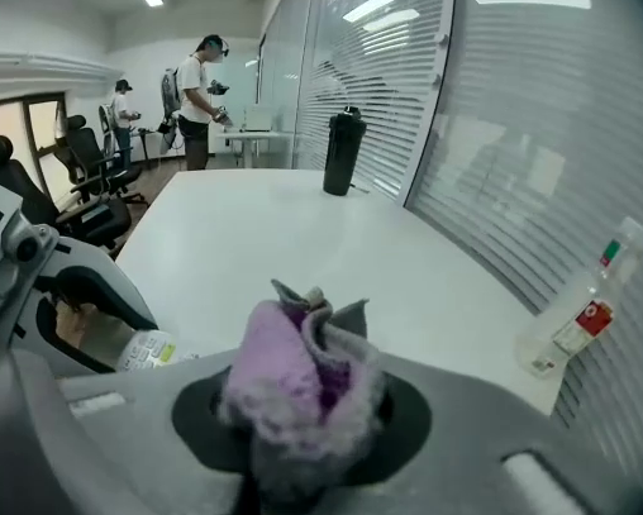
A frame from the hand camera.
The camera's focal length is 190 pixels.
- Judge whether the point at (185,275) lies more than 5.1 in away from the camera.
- yes
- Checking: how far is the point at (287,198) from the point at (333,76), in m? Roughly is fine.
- 0.72 m
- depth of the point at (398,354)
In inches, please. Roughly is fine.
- 7 in
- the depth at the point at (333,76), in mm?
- 650 mm
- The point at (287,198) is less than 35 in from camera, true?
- yes
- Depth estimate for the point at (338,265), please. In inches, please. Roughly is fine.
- 10 in
